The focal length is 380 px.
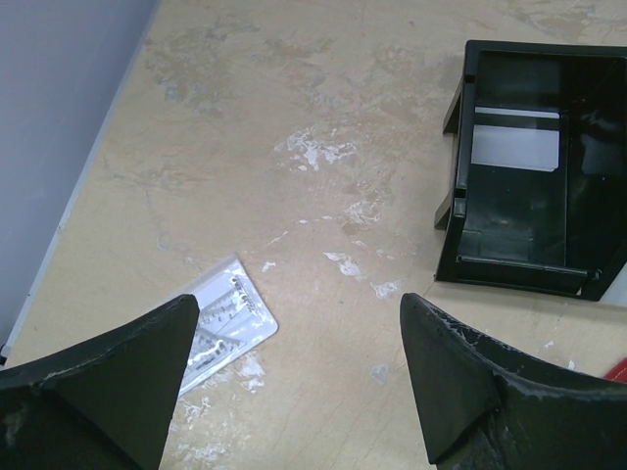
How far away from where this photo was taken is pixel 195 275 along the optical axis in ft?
1.16

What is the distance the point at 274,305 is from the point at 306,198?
0.334 ft

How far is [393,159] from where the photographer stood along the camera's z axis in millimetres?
355

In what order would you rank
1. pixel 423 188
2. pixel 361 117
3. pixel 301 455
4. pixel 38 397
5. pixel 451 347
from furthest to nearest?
pixel 361 117 → pixel 423 188 → pixel 301 455 → pixel 451 347 → pixel 38 397

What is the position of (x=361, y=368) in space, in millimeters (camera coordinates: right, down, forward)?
(36, 109, 319)

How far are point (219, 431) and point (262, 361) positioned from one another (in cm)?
6.8

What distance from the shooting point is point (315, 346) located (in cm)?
32.7

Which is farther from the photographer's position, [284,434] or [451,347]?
[284,434]

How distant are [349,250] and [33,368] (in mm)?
279

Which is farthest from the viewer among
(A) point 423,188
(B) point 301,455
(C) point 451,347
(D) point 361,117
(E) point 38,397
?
(D) point 361,117

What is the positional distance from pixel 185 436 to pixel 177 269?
0.477 feet

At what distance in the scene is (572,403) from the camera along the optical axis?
0.166 feet

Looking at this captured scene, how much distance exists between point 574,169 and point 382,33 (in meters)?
0.22

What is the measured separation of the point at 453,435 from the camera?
3.63 inches

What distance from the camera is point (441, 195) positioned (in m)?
0.34

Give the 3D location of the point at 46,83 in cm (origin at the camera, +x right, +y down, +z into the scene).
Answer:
(-25.7, -14.6, 35.6)

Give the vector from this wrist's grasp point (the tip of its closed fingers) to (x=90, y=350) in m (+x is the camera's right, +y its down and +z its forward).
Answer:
(-0.045, 0.001, -0.061)

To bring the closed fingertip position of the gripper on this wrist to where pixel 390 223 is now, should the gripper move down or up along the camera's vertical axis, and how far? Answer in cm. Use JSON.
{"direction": "up", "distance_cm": 3.8}

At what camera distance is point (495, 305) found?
1.038ft

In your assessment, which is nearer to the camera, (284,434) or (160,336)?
(160,336)

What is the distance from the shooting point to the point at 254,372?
32.9 centimetres

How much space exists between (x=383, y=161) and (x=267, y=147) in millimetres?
113

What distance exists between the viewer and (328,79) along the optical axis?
38.1 centimetres

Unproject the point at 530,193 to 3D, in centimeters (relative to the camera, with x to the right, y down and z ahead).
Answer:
(18.5, -3.9, 32.9)

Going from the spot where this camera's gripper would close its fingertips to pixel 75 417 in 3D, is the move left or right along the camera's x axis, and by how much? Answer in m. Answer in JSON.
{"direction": "left", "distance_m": 0.038}

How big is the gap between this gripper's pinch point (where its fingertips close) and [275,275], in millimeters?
199

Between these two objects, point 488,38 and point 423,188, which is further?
point 488,38
